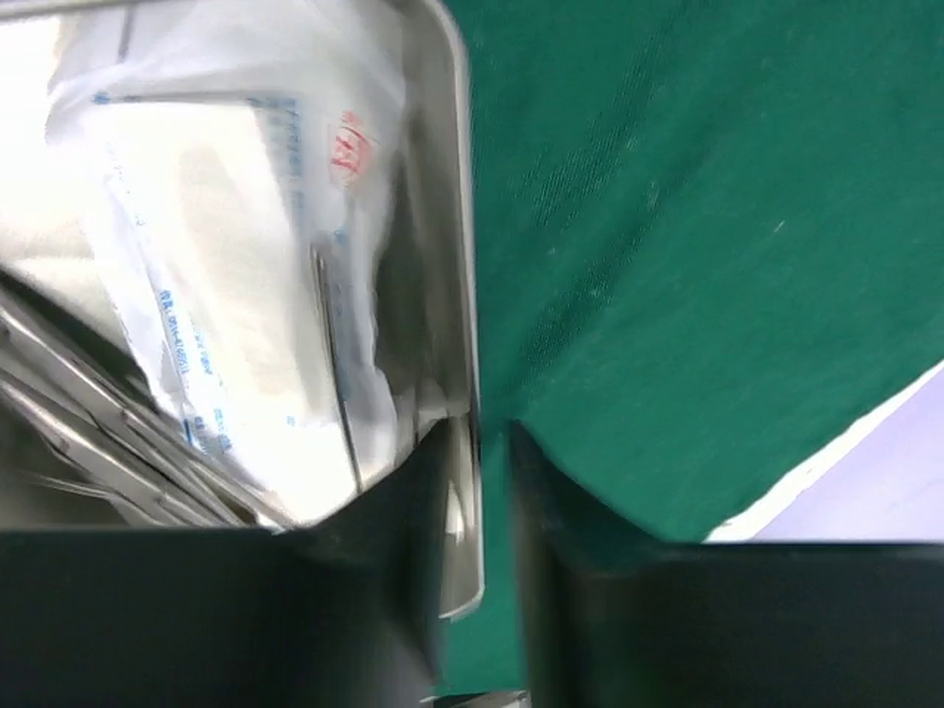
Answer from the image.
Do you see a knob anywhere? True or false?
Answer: False.
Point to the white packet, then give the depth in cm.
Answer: column 221, row 251, 11 cm
